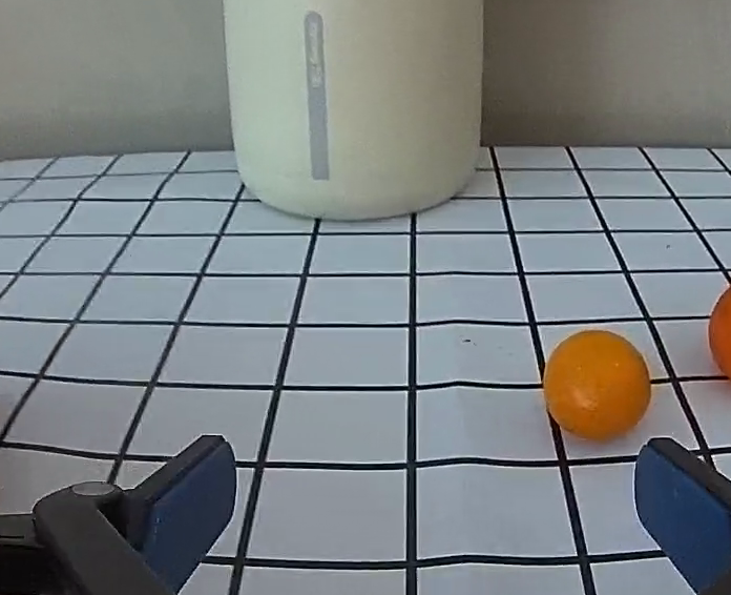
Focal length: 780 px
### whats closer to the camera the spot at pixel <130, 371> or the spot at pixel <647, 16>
The spot at pixel <130, 371>

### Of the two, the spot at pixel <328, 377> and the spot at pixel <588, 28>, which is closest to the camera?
The spot at pixel <328, 377>

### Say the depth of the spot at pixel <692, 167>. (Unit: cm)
42.4 cm

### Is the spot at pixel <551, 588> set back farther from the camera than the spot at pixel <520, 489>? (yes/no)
No

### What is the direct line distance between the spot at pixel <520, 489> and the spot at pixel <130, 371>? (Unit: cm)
14.6 cm

